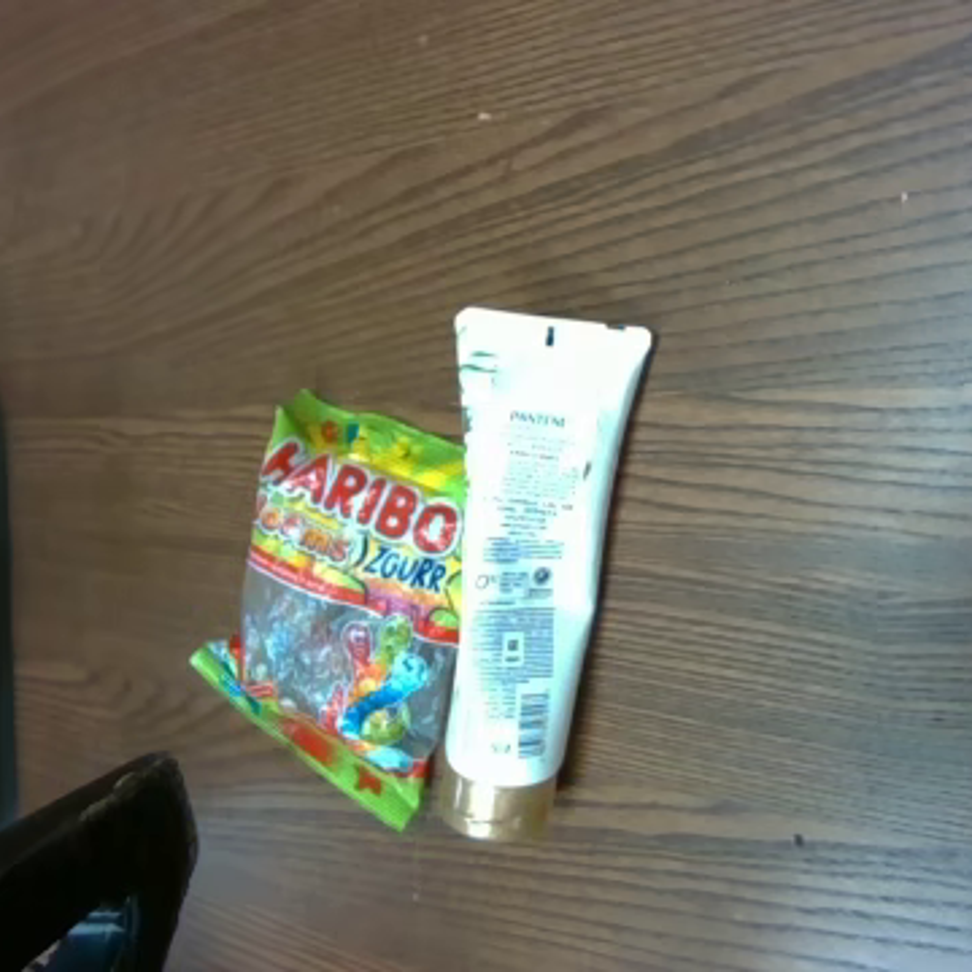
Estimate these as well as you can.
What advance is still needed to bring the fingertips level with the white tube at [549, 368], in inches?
10.3 inches

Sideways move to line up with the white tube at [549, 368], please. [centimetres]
2.6 centimetres left

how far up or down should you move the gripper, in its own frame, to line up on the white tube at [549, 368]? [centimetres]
3.2 centimetres down

